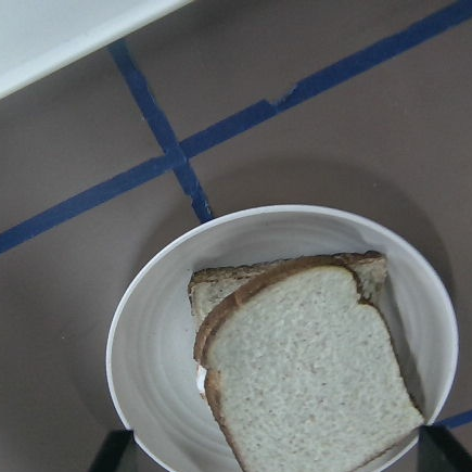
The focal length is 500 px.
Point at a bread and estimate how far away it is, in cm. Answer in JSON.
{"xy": [307, 396], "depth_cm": 27.2}
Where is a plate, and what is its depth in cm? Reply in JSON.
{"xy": [151, 366], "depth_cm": 30.8}
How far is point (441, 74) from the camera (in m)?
0.249
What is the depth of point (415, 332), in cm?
29.3
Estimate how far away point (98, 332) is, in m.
0.308
